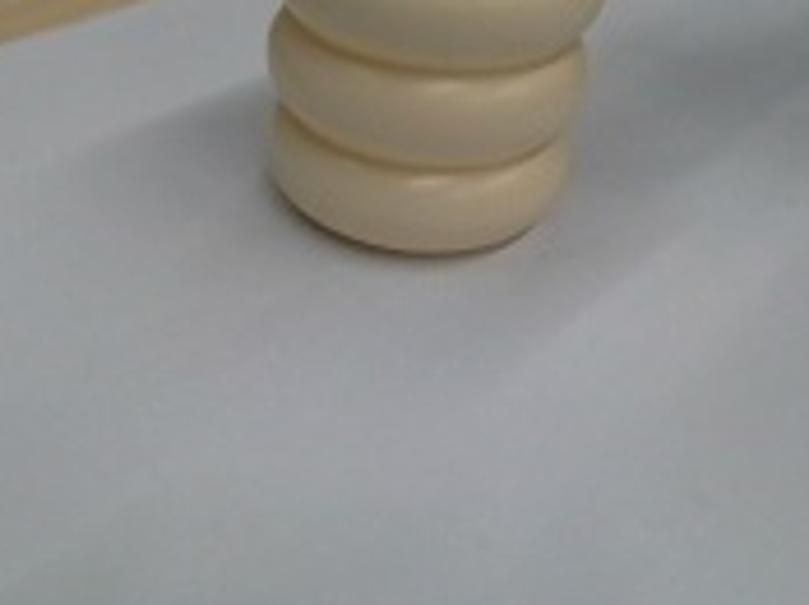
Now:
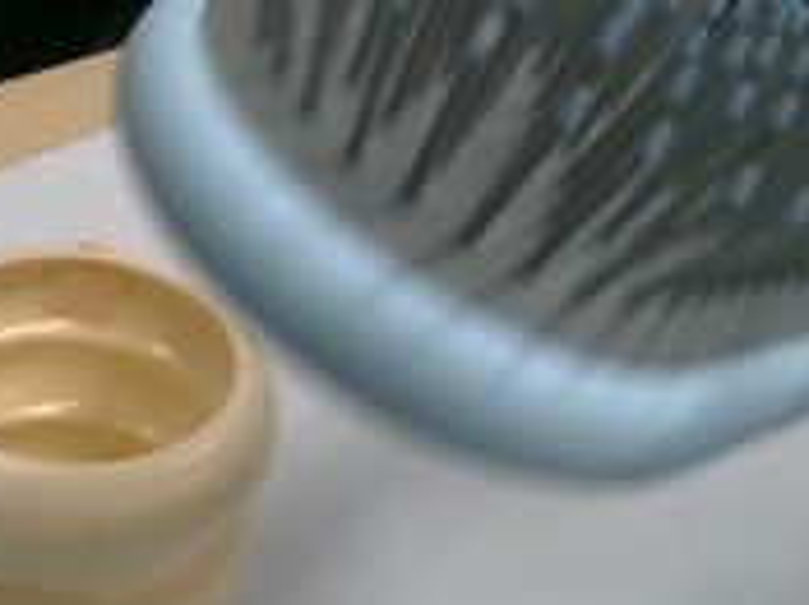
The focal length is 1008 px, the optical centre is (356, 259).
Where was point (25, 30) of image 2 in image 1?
out of view
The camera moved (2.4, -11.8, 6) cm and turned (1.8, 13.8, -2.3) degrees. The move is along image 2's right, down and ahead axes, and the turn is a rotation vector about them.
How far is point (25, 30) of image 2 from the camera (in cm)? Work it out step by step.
In image 1: out of view, so can't triangulate
Depth ≈ 163.0 cm
